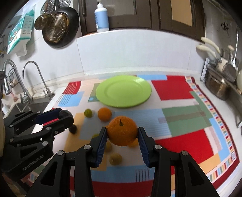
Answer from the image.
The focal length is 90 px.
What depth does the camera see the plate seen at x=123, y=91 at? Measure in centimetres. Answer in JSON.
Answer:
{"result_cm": 37}
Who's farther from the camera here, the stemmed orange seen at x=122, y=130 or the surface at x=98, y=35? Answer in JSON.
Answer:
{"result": "surface at x=98, y=35"}
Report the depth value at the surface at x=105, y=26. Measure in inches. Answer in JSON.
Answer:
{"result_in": 12}
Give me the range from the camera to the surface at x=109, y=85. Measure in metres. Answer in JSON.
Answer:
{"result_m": 0.40}
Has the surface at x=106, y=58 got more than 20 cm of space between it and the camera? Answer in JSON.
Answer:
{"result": true}
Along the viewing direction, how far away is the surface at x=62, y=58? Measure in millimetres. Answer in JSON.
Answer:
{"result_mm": 370}
